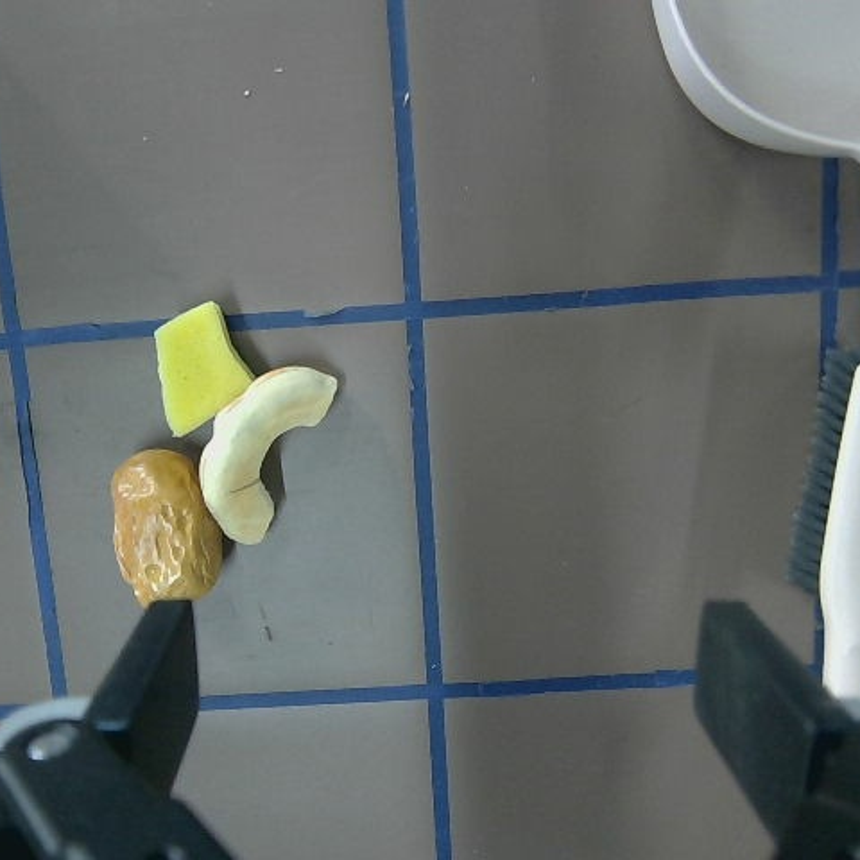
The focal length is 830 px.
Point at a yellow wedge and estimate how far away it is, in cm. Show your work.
Location: (203, 364)
Edge pixels: (172, 322), (218, 413)
Size in pixels = sqrt((218 - 172)**2 + (413 - 322)**2) = 102 px
Actual size ~ 6.0 cm
Depth = focal length * actual size / size in pixels = 830 * 6.0 / 102 = 48.8 cm
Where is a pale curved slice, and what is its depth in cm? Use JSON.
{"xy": [257, 450], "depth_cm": 47.5}
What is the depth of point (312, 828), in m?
0.511
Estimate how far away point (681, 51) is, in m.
0.445
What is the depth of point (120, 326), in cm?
50.3
